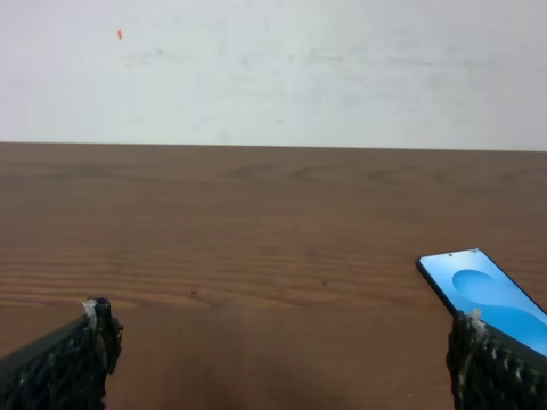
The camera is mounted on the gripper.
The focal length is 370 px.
Q1. How far is the spot at 499,368 from where the picture was taken?
(A) 2 cm
(B) 8 cm
(C) 5 cm
(D) 3 cm
A1. (B)

Q2. Say the depth of the spot at 125,144.
(A) 42 cm
(B) 133 cm
(C) 61 cm
(D) 90 cm
A2. (C)

Q3. Is it the spot at 301,178 or the spot at 409,391 that's closer to the camera?
(A) the spot at 301,178
(B) the spot at 409,391
A3. (B)

